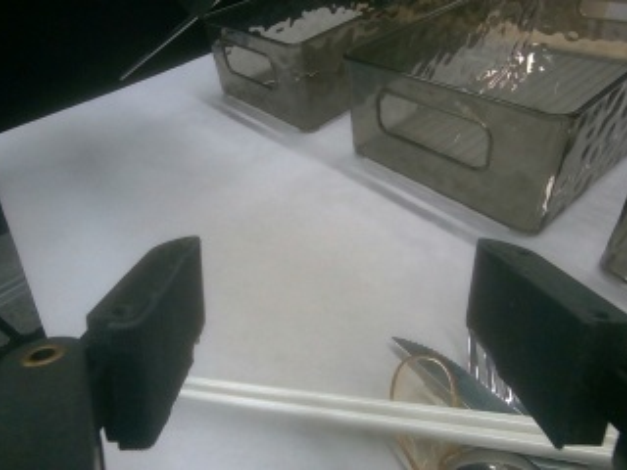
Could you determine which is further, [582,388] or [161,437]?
[161,437]

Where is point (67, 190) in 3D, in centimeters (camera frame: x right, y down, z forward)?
(-20.9, -3.8, 35.3)

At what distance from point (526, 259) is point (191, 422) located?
0.535ft

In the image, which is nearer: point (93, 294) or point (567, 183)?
point (567, 183)

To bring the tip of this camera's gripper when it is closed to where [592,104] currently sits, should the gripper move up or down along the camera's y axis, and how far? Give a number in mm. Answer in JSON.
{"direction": "up", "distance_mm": 68}

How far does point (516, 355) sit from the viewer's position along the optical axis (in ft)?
0.287

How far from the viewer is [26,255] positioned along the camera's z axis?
0.296m

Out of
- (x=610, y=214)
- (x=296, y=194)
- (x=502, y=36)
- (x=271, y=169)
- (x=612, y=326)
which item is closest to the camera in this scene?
(x=612, y=326)

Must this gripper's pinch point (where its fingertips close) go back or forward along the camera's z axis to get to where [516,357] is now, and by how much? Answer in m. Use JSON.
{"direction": "back", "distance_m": 0.025}

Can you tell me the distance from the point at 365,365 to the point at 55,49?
1.018 metres

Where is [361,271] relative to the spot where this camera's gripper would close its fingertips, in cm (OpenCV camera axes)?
(2.3, 1.4, 13.3)

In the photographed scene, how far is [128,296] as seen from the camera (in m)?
0.072

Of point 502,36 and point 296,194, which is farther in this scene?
point 502,36

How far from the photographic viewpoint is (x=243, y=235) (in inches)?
11.09

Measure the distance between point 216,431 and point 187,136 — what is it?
0.288m

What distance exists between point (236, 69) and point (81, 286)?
0.823ft

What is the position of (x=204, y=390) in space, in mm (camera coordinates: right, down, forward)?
(-52, 75, 202)

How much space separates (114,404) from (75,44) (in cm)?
106.3

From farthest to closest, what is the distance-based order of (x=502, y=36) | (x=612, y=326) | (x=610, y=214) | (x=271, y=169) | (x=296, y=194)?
1. (x=502, y=36)
2. (x=271, y=169)
3. (x=296, y=194)
4. (x=610, y=214)
5. (x=612, y=326)

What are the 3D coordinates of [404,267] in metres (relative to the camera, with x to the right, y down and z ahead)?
(0.051, 0.018, 0.244)

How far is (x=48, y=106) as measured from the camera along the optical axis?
0.953 metres

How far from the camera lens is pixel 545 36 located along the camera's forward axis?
0.423m

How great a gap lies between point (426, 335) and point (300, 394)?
67 mm

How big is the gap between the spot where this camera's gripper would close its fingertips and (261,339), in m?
0.121

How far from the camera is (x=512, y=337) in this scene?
88mm

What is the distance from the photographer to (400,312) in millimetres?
222

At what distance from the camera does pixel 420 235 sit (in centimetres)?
26.1
